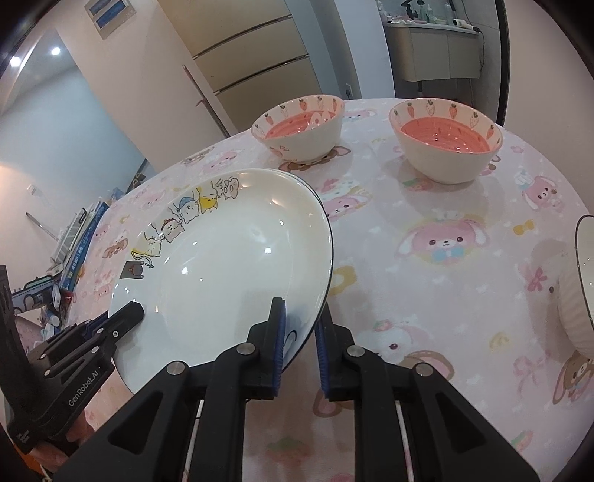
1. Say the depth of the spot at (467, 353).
Roughly 11.2 cm
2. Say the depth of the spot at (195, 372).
Roughly 6.9 cm
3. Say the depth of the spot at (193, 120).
Roughly 136.3 cm
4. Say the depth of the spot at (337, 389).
Roughly 6.4 cm
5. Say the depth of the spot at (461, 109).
Roughly 17.2 cm
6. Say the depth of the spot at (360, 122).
Roughly 30.2 cm
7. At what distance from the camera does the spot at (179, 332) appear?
Roughly 15.8 cm
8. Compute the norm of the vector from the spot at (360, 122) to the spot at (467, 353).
Roughly 32.7 cm
